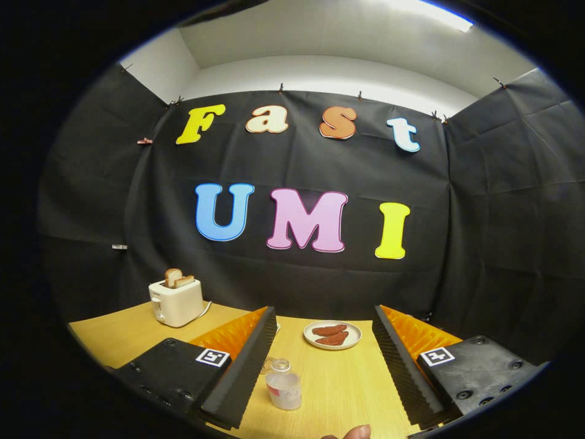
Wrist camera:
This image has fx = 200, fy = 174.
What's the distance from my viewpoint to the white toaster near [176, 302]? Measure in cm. Around 54.2 centimetres.
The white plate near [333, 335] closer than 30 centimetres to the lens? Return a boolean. False
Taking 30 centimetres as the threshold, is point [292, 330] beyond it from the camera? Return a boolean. True
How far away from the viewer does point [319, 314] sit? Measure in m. Around 0.832 metres.
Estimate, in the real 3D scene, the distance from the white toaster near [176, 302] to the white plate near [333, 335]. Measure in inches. Around 21.7 inches.
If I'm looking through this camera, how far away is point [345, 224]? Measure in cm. Around 87.1 centimetres.
